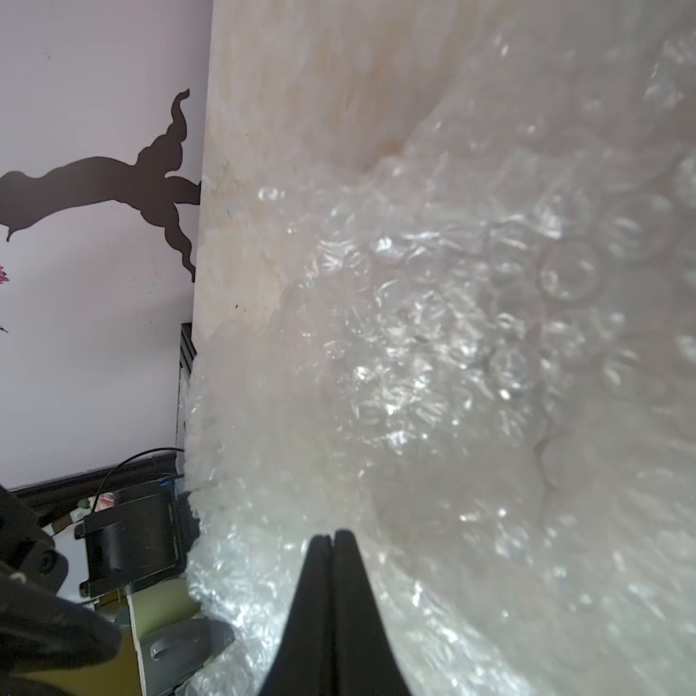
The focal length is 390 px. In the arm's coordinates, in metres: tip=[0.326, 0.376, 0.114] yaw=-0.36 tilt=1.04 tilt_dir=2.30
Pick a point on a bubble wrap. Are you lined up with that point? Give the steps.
Bubble wrap: at (570, 375)
Where the gripper would land, going straight down: (549, 473)
Offset right in the picture ≈ 0.008 m
Offset up in the picture ≈ 0.036 m
Picture right, in the arm's axes = (cos(yaw), sin(yaw)) = (cos(-0.36), sin(-0.36)) = (0.936, -0.352)
Picture up, in the arm's axes = (-sin(yaw), cos(yaw)) = (0.352, 0.936)
Move = offset right × picture right + offset up × picture up = 0.008 × (0.936, -0.352) + 0.036 × (0.352, 0.936) = (0.020, 0.031) m
New position = tip + move = (0.326, 0.376) + (0.020, 0.031) = (0.346, 0.407) m
Distance to move = √(0.020² + 0.031²) = 0.037 m
Lined up (within 0.02 m)? 0.037 ≥ 0.02, so no
